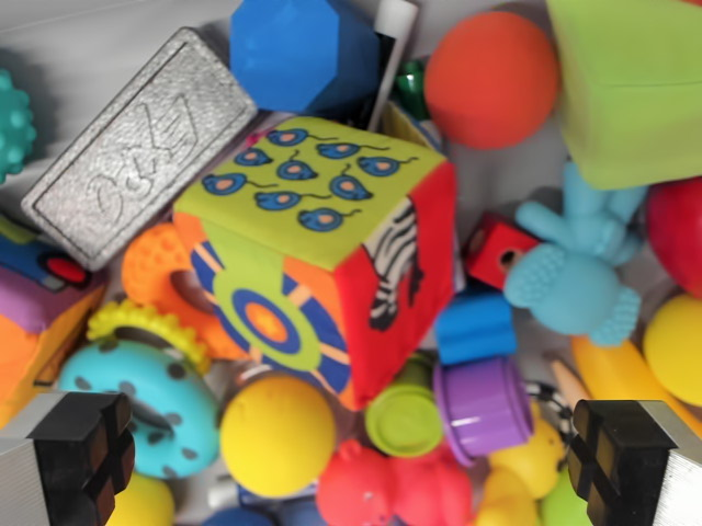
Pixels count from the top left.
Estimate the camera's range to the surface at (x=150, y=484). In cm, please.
33.3cm.
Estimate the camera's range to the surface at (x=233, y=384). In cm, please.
32.9cm.
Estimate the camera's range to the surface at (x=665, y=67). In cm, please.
19.6cm.
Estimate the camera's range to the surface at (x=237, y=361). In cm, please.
32.5cm.
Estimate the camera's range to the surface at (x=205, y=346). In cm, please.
30.6cm.
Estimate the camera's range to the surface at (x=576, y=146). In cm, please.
25.4cm.
